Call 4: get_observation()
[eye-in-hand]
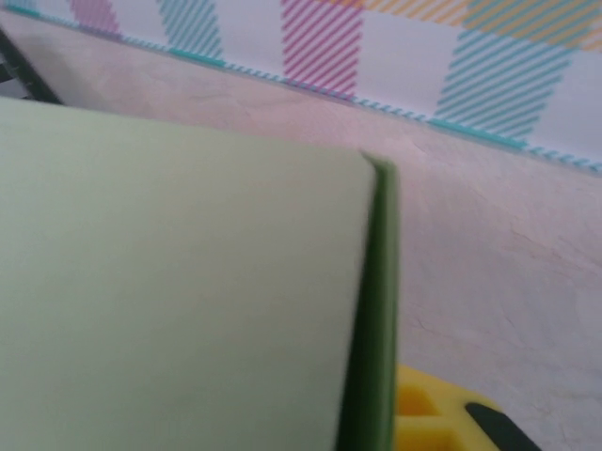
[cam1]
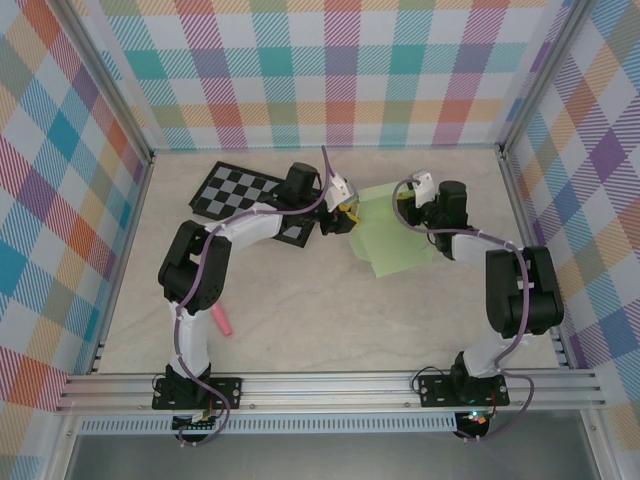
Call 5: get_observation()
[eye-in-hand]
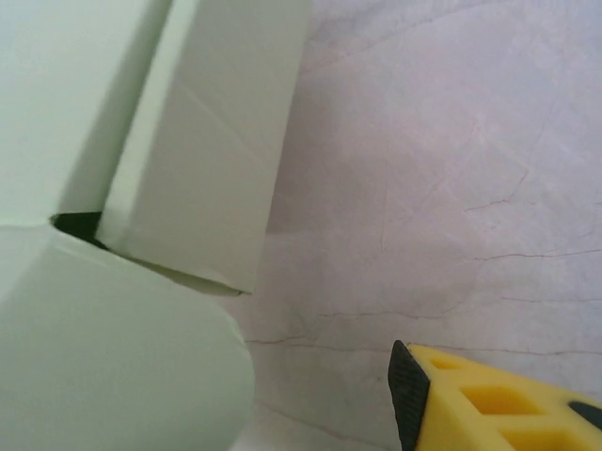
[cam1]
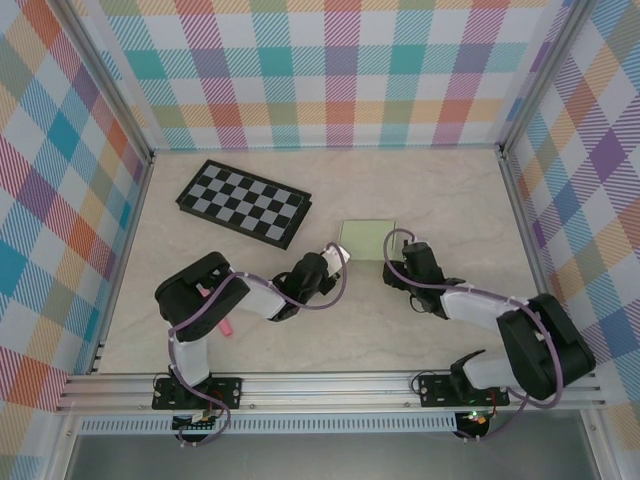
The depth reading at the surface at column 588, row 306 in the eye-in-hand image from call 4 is 23.1 centimetres.
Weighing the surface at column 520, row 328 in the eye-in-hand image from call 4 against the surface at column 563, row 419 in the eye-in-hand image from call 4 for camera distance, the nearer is the surface at column 563, row 419 in the eye-in-hand image from call 4.
